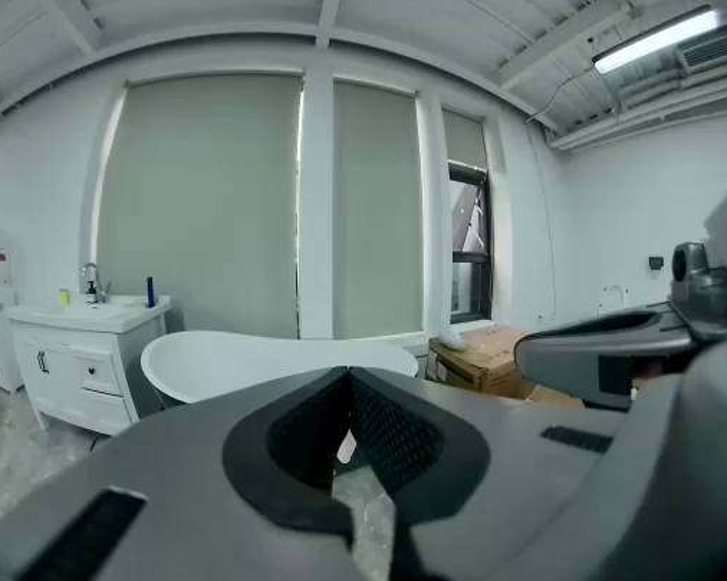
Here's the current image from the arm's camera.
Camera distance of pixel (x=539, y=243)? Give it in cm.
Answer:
198.6 cm, roughly.
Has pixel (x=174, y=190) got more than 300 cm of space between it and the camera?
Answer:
nope
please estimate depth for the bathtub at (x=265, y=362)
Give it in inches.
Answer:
47.9 in or so.
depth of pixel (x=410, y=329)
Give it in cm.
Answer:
Its depth is about 179.2 cm.
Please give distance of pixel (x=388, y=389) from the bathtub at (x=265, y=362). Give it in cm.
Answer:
I'd say 133.6 cm.
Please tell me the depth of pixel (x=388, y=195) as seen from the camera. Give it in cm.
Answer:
Around 157.1 cm.
